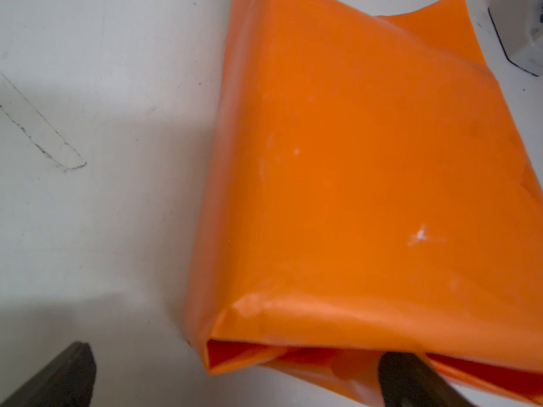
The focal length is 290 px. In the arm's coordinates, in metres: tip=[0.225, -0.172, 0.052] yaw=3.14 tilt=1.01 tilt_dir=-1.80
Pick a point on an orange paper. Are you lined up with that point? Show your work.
Orange paper: at (378, 238)
Spot straight below the gripper: (206, 360)
Offset right in the picture ≈ 0.040 m
Offset up in the picture ≈ 0.033 m
Picture right, in the arm's axes = (cos(yaw), sin(yaw)) = (cos(3.14), sin(3.14)) = (-1.000, 0.002)
Picture up, in the arm's axes = (-sin(yaw), cos(yaw)) = (-0.002, -1.000)
Move = offset right × picture right + offset up × picture up = 0.040 × (-1.000, 0.002) + 0.033 × (-0.002, -1.000) = (-0.040, -0.033) m
Target = tip + move = (0.225, -0.172) + (-0.040, -0.033) = (0.185, -0.205) m
Distance to move = √((-0.040)² + (-0.033)²) = 0.052 m
Lined up (within 0.02 m)? 0.052 ≥ 0.02, so no
